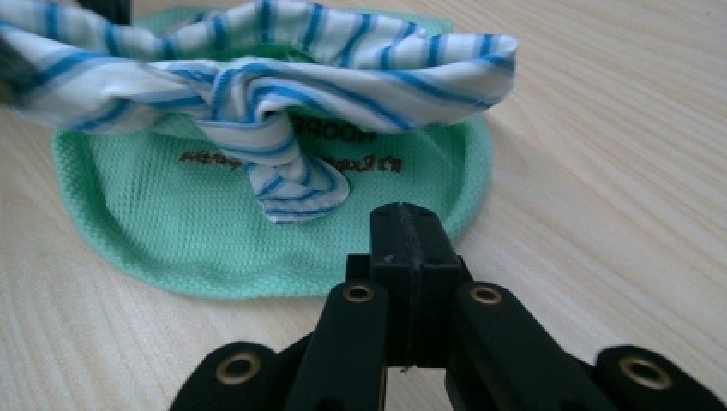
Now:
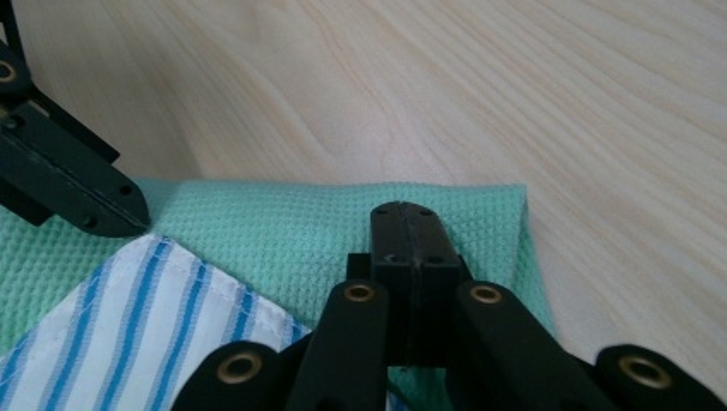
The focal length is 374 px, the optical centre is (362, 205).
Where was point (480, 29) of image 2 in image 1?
out of view
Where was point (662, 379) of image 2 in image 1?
on the gripper
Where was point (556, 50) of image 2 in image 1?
out of view
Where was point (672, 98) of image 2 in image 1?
out of view
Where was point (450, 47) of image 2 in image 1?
out of view
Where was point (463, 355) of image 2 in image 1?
on the gripper
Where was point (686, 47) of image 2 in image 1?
out of view
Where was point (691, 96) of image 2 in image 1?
out of view
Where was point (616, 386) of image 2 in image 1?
on the gripper
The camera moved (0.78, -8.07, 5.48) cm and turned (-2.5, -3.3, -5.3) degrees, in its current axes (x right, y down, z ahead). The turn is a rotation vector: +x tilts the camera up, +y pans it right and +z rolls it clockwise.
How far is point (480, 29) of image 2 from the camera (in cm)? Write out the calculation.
Match in image 1: out of view, so can't triangulate
Depth ~ 16.3 cm
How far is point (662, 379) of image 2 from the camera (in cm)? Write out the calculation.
Match in image 1: it moves with the camera, so can't triangulate
Depth ~ 5.2 cm
